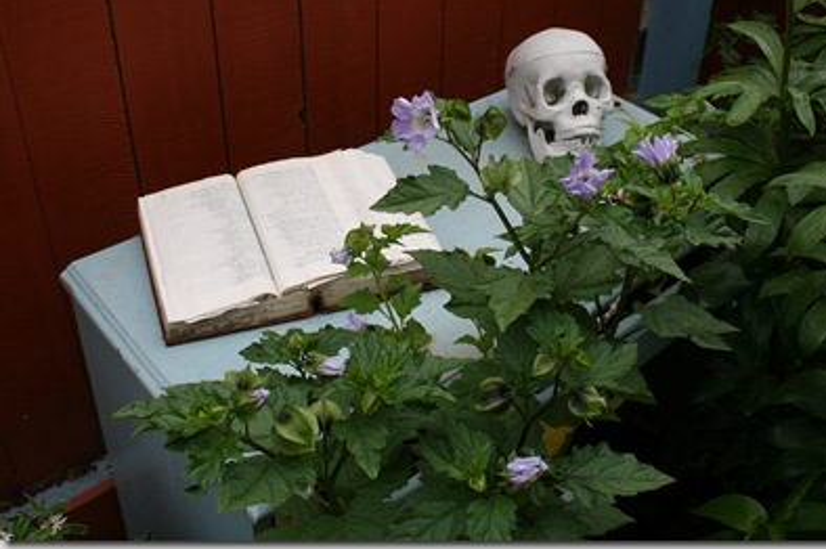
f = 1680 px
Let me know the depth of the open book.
2.36 metres
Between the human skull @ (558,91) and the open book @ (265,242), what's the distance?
0.57 metres
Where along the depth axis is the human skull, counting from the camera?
2.66 metres
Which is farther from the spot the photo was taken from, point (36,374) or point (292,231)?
Point (36,374)
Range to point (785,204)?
2.39 metres
